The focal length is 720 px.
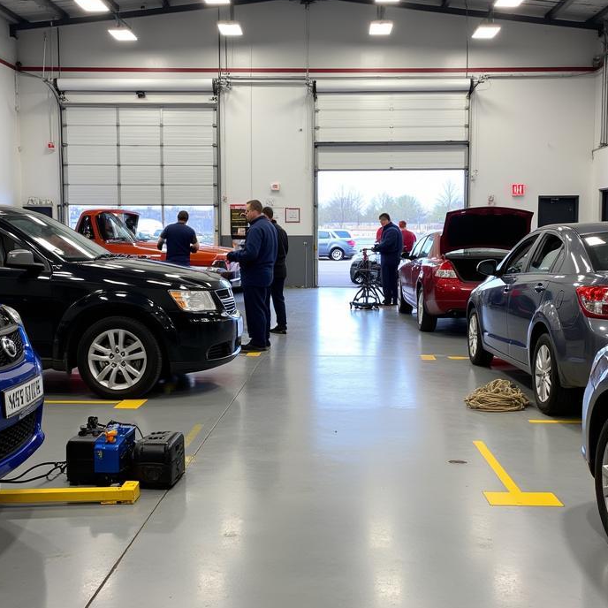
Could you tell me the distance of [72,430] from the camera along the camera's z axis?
5.05 meters

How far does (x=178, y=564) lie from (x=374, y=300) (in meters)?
12.9

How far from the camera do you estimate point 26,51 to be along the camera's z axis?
18836 mm

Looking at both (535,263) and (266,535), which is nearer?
(266,535)

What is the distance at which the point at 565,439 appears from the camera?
5041mm

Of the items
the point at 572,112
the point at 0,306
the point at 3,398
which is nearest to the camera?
the point at 3,398

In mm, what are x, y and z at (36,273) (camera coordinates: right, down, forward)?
(-2192, -251, 5846)

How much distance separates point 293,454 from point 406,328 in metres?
6.59

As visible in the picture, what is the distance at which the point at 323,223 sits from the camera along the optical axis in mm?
25309

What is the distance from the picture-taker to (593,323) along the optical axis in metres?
4.93

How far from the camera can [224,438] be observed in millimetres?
4967

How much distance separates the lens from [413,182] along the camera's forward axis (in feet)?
65.3

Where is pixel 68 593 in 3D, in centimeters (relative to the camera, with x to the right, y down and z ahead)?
(-91, 112, 278)

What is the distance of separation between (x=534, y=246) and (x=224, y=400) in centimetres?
302

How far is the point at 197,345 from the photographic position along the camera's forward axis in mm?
6019

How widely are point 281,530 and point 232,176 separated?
1622 cm

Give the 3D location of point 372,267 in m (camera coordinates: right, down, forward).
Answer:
(1.49, -0.80, 15.72)

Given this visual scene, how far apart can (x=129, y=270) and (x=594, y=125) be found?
16215mm

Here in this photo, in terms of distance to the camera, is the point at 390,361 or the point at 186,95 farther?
the point at 186,95

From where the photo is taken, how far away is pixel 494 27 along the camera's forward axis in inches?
649

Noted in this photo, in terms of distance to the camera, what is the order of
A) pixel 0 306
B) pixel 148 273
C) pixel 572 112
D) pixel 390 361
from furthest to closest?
pixel 572 112, pixel 390 361, pixel 148 273, pixel 0 306

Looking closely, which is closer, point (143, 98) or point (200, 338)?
point (200, 338)

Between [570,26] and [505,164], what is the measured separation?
12.5 feet
